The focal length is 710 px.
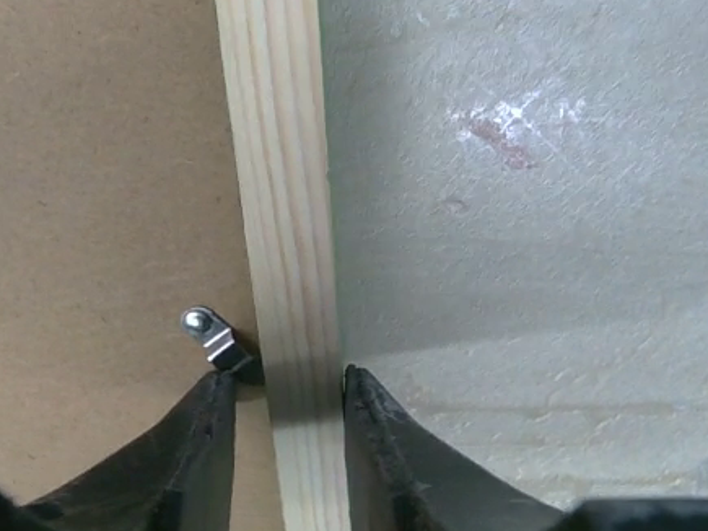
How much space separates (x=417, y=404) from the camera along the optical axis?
169mm

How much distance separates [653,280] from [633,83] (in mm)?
44

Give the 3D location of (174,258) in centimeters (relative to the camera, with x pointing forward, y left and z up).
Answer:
(14.9, 3.9, 0.2)

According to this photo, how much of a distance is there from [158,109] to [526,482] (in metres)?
0.129

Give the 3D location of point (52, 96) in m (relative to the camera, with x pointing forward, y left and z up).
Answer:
(0.130, 0.058, 0.032)

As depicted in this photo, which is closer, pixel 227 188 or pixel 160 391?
pixel 227 188

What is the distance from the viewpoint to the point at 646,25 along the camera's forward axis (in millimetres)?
126

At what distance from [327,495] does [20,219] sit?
9.5 cm

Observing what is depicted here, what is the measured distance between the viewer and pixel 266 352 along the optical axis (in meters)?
0.148

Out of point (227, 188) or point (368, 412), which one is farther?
point (227, 188)

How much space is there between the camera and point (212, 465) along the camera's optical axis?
0.315 feet

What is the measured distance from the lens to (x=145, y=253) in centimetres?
14.8

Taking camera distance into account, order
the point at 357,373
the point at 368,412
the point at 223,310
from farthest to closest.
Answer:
the point at 223,310 → the point at 357,373 → the point at 368,412

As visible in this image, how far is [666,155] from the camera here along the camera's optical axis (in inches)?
5.45

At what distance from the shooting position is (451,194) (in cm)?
14.1

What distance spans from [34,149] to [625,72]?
0.113 m

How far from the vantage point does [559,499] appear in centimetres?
18.8

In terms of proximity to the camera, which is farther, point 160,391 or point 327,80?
point 160,391

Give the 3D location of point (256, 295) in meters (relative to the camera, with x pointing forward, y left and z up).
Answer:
(0.143, 0.020, -0.006)

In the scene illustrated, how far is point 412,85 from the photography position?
129 millimetres

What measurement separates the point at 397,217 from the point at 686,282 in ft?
0.208

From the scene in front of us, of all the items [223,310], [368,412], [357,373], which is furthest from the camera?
[223,310]
